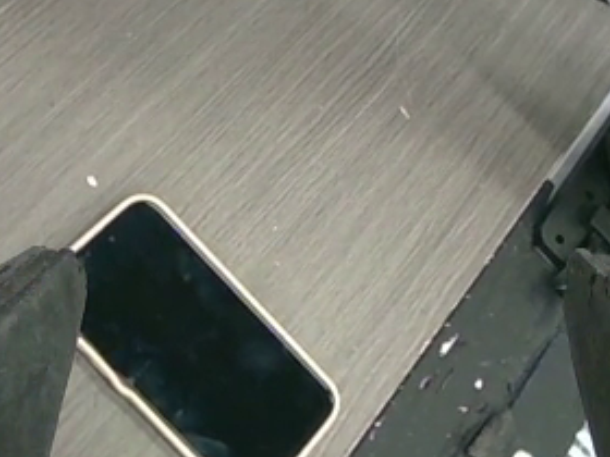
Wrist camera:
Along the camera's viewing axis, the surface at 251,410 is 42 cm out.
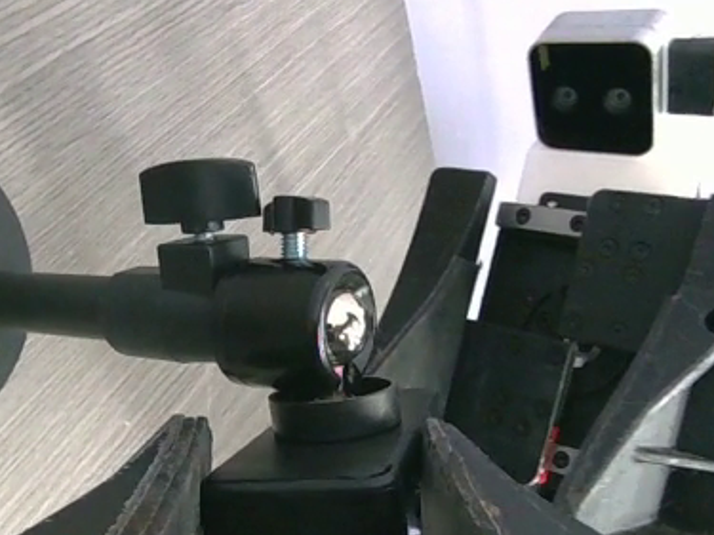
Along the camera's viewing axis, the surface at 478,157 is 69 cm out.
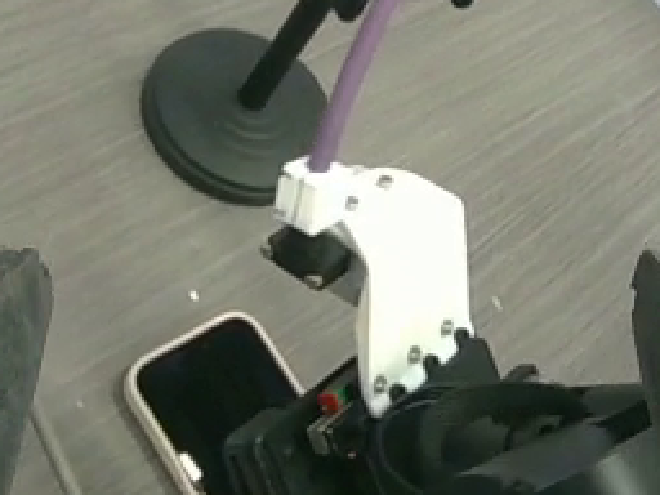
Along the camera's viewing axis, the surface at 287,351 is 52 cm out.
